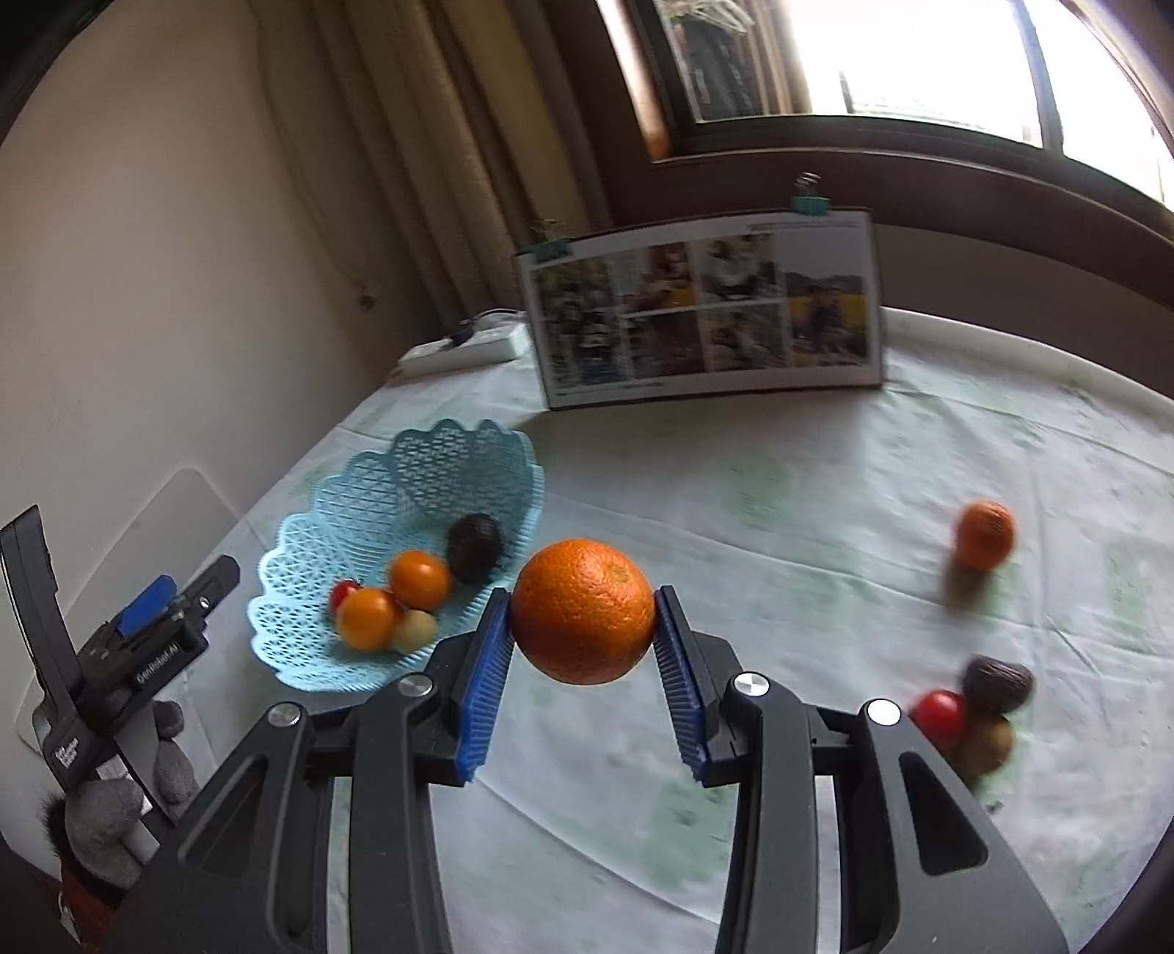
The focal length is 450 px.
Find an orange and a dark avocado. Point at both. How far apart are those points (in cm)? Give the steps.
Orange: pixel (580, 604), depth: about 10.6 cm
Dark avocado: pixel (475, 538), depth: about 25.7 cm
Offset across the image: about 6.2 cm
Depth offset = 25.7 - 10.6 = 15.1 cm
Straight-line distance = sqrt(offset across the image^2 + depth offset^2) = sqrt(6.2^2 + 15.1^2) = 16.3 cm
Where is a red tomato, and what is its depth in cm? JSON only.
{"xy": [939, 713], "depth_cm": 11.8}
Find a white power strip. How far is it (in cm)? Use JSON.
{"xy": [503, 343], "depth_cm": 50.6}
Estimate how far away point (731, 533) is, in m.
0.25
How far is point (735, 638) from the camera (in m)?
0.20
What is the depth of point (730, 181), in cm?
57.3
